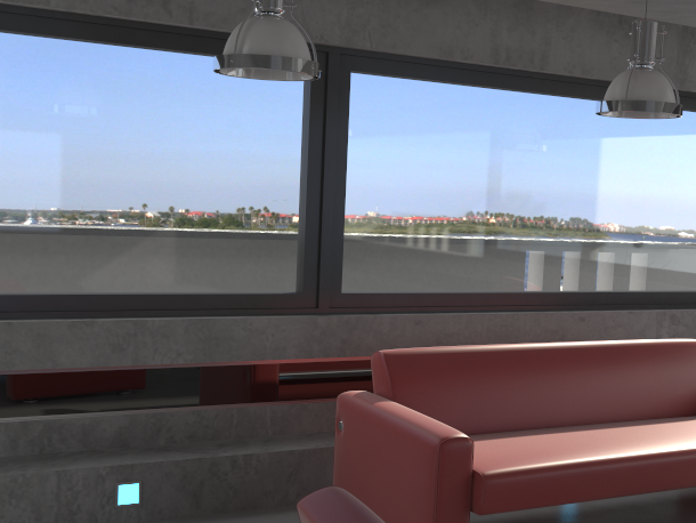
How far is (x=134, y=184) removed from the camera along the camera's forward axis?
5334mm

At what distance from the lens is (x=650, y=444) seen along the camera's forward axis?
4785mm

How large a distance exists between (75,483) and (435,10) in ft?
10.6

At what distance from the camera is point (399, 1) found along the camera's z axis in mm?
5745

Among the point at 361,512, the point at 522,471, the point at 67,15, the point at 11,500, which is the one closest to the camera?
the point at 361,512

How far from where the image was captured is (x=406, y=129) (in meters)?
6.00

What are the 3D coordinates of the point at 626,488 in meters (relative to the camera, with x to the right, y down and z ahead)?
(1.29, 1.04, 4.56)

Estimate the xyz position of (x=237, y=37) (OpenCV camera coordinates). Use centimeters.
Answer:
(-38, -79, 364)

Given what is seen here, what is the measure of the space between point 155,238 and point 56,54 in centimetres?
103

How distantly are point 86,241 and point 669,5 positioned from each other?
3123 mm

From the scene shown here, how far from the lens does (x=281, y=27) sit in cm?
367

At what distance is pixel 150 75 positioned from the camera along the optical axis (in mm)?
5326

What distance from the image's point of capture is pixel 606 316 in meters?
6.59

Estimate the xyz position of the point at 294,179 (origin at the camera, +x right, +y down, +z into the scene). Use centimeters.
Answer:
(-29, -45, 572)

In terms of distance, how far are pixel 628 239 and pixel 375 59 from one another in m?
2.24

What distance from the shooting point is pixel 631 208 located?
6801mm

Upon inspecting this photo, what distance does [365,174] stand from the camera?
5.91 meters

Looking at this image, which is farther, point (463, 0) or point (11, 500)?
point (463, 0)

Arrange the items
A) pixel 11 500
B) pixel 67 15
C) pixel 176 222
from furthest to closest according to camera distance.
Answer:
pixel 176 222, pixel 67 15, pixel 11 500

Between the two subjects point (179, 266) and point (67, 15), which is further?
point (179, 266)

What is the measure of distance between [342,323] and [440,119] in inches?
54.5

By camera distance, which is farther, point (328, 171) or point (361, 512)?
point (328, 171)

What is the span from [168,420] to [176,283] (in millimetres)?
727
